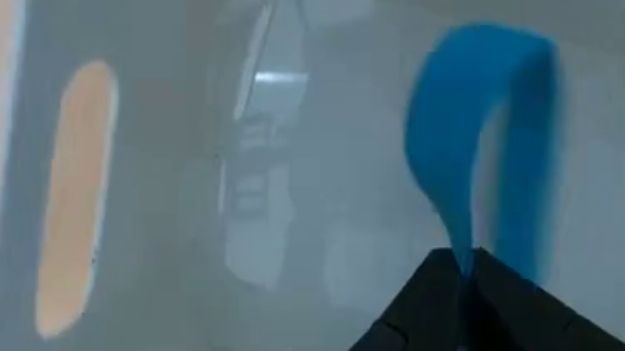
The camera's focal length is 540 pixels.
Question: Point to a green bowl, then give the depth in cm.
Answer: No green bowl in this image

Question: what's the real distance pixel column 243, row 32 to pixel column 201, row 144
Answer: 3.8 centimetres

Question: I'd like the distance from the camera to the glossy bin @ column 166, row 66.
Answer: 17.8 centimetres

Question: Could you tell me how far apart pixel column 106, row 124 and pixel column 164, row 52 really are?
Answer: 3.0 centimetres

